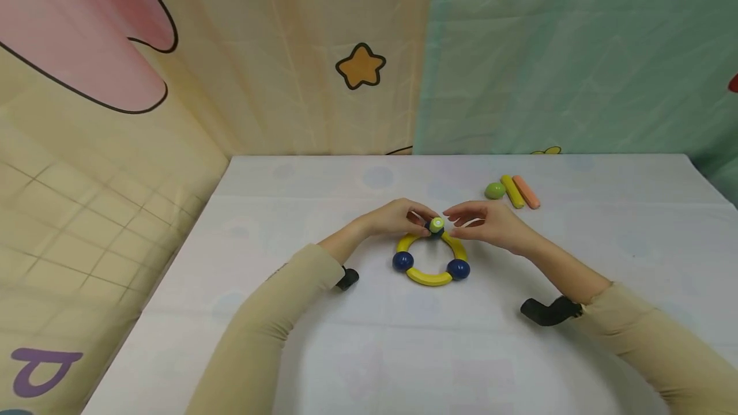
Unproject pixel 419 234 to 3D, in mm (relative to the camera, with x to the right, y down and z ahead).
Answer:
(80, 49, 449)

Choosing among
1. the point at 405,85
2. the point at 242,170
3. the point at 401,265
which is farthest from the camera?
the point at 242,170

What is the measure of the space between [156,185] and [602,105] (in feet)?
2.743

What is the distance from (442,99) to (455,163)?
6.30 inches

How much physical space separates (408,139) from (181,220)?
0.508m

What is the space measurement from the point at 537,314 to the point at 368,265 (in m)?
0.248

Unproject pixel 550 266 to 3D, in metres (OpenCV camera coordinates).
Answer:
(0.221, 0.080, 0.330)

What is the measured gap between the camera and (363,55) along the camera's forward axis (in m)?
0.446

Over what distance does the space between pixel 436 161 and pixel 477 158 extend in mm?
93

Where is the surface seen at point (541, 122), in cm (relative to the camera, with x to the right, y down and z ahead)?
(33.9, -19.0, 53.5)

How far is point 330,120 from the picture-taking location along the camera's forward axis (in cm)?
55.7

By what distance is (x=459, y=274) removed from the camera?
0.417 metres

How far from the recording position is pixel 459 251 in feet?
1.468

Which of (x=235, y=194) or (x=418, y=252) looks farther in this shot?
(x=235, y=194)

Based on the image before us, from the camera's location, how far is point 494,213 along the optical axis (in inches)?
14.67

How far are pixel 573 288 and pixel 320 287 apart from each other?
297mm

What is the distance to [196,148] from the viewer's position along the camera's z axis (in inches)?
21.78

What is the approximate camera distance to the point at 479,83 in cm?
46.6

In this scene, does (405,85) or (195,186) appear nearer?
(405,85)

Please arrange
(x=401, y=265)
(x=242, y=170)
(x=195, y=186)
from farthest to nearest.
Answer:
(x=242, y=170) > (x=195, y=186) > (x=401, y=265)

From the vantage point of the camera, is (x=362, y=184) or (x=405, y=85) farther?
(x=362, y=184)

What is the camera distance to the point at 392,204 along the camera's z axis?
427 mm

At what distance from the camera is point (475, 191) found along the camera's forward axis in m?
0.531
